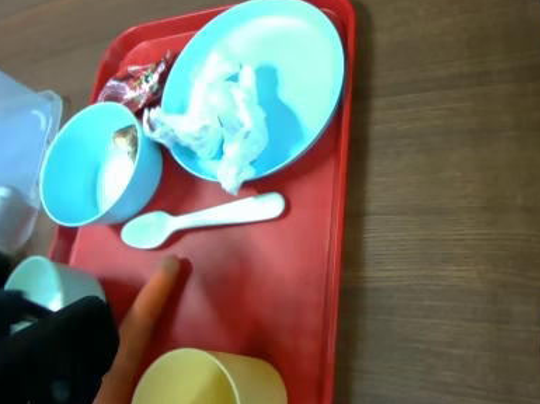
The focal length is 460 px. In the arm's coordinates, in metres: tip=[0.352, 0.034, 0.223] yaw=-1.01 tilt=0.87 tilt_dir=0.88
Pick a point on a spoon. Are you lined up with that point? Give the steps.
Spoon: pixel (150, 227)
Going straight down, the gripper lands at: (447, 334)
Gap right in the picture ~ -0.247 m
Gap up in the picture ~ 0.086 m
Picture right, in the arm's axes = (cos(yaw), sin(yaw)) = (cos(-1.01), sin(-1.01)) = (0.532, -0.847)
Picture up, in the arm's axes = (-sin(yaw), cos(yaw)) = (0.847, 0.532)
Move = gap right * picture right + gap up * picture up = -0.247 * (0.532, -0.847) + 0.086 * (0.847, 0.532) = (-0.059, 0.255) m
Target = tip + move = (0.352, 0.034) + (-0.059, 0.255) = (0.293, 0.289) m
Distance to move = sqrt((-0.059)**2 + 0.255**2) = 0.262 m
Lined up (within 0.02 m)? 0.262 >= 0.02, so no
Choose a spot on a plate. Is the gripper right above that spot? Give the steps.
Plate: pixel (278, 35)
Going straight down, the gripper lands at: (447, 334)
Gap right in the picture ~ -0.134 m
Gap up in the picture ~ 0.265 m
Picture right, in the arm's axes = (cos(yaw), sin(yaw)) = (cos(-1.01), sin(-1.01)) = (0.532, -0.847)
Picture up, in the arm's axes = (-sin(yaw), cos(yaw)) = (0.847, 0.532)
Move = gap right * picture right + gap up * picture up = -0.134 * (0.532, -0.847) + 0.265 * (0.847, 0.532) = (0.153, 0.254) m
Target = tip + move = (0.352, 0.034) + (0.153, 0.254) = (0.505, 0.288) m
Distance to move = sqrt(0.153**2 + 0.254**2) = 0.297 m
Lined up (within 0.02 m)? 0.297 >= 0.02, so no
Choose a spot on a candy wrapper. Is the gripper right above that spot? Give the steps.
Candy wrapper: pixel (135, 86)
Going straight down, the gripper lands at: (447, 334)
Gap right in the picture ~ -0.295 m
Gap up in the picture ~ 0.239 m
Picture right, in the arm's axes = (cos(yaw), sin(yaw)) = (cos(-1.01), sin(-1.01)) = (0.532, -0.847)
Picture up, in the arm's axes = (-sin(yaw), cos(yaw)) = (0.847, 0.532)
Move = gap right * picture right + gap up * picture up = -0.295 * (0.532, -0.847) + 0.239 * (0.847, 0.532) = (0.045, 0.377) m
Target = tip + move = (0.352, 0.034) + (0.045, 0.377) = (0.397, 0.411) m
Distance to move = sqrt(0.045**2 + 0.377**2) = 0.380 m
Lined up (within 0.02 m)? 0.380 >= 0.02, so no
